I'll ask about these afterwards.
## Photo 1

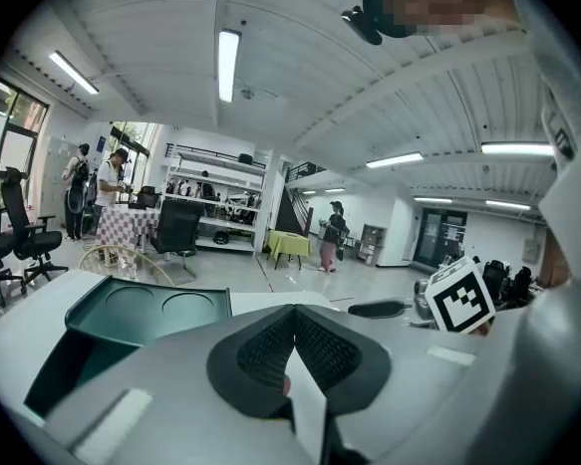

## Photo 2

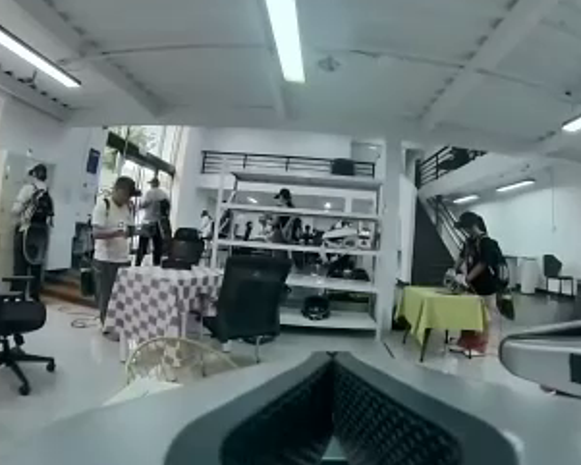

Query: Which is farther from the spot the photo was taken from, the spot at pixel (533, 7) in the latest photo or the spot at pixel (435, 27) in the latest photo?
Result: spot at pixel (435, 27) in the latest photo
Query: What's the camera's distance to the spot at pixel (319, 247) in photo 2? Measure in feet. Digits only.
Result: 10.6
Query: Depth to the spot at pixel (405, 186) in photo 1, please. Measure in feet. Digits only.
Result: 14.1
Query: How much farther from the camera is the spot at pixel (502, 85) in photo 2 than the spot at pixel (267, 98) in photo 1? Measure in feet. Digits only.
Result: 1.2
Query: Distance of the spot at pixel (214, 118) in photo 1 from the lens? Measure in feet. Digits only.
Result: 8.0
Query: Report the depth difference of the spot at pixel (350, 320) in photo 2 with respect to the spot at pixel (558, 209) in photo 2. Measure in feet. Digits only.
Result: -1.9
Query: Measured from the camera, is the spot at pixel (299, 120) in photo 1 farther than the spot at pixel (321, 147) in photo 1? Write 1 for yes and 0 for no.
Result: 0
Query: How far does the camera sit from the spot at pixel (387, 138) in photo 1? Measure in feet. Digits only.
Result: 7.6
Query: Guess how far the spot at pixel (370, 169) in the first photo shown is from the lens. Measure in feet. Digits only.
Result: 12.7
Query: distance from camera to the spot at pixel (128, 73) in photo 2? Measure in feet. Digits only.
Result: 10.4
